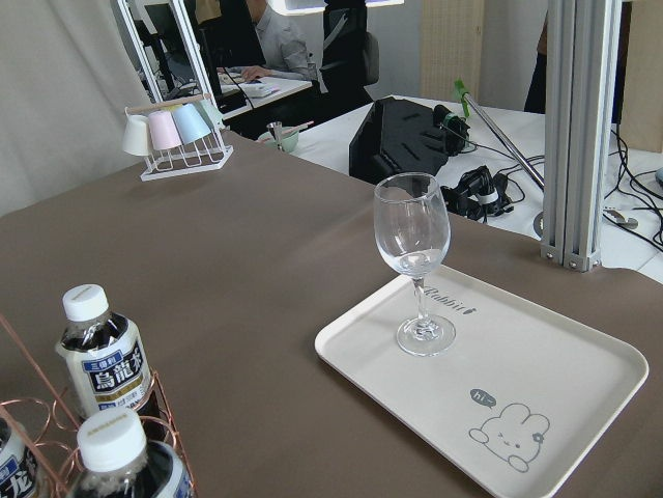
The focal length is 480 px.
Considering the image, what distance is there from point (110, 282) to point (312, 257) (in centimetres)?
36.6

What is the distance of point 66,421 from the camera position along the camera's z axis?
1.878ft

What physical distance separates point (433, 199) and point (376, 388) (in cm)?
21.3

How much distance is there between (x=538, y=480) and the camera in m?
0.40

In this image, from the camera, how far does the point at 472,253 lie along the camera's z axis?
2.269 feet

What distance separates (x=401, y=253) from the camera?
0.48 metres

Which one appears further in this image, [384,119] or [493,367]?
[384,119]

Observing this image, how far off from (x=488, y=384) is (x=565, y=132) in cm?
29.2

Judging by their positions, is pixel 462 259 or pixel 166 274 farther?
pixel 166 274

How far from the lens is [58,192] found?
179.3 cm

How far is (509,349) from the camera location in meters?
0.53

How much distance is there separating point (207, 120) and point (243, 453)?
37.06 inches

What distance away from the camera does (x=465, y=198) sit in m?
0.86

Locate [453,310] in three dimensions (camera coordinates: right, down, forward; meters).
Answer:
(0.150, 0.079, 0.597)

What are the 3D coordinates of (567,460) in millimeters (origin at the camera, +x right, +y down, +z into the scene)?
(201, 182, 410)

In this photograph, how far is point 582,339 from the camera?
516 millimetres

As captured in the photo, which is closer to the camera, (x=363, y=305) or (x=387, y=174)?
(x=363, y=305)

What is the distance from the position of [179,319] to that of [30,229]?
0.67 meters

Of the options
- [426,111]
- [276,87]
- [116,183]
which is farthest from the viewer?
[276,87]

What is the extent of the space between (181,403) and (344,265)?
1.005 feet

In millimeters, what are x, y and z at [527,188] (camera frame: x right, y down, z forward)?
(418, -127, 1028)

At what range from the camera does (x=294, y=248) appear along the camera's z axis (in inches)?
31.99

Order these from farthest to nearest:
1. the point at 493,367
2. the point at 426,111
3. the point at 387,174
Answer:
1. the point at 426,111
2. the point at 387,174
3. the point at 493,367
